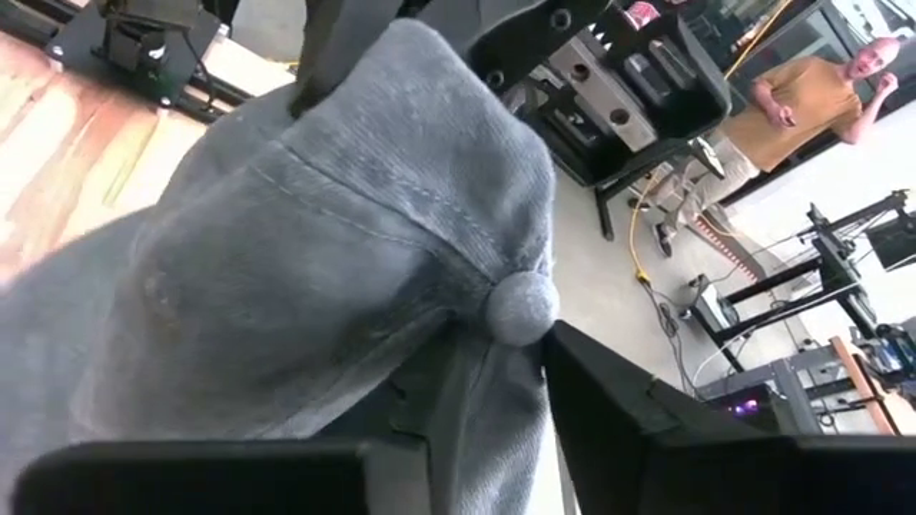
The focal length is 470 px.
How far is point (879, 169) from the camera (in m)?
3.755
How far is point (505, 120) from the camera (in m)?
0.084
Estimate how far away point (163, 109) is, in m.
0.567
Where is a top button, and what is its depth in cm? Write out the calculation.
Pixel: (518, 303)
Edges: (522, 272), (522, 345)
Span in the image = 345 - 272 = 73 px
Physical span ~ 1.4 cm
Distance = focal length * physical span / span in the image = 470 * 1.4 / 73 = 9.0 cm
